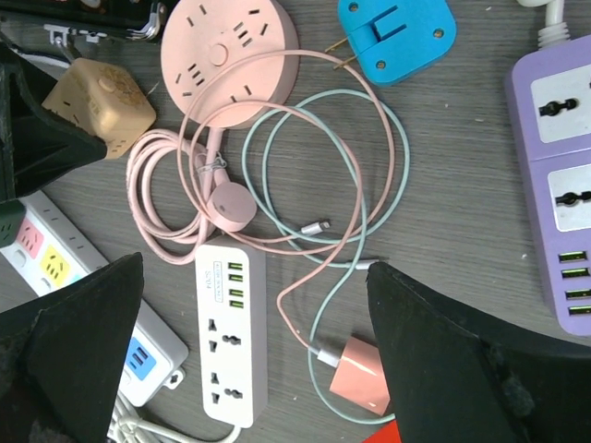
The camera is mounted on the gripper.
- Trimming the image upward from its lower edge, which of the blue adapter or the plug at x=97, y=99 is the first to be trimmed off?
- the plug
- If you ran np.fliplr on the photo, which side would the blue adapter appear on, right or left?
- left
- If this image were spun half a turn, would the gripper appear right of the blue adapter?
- yes
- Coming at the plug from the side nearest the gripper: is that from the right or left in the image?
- right
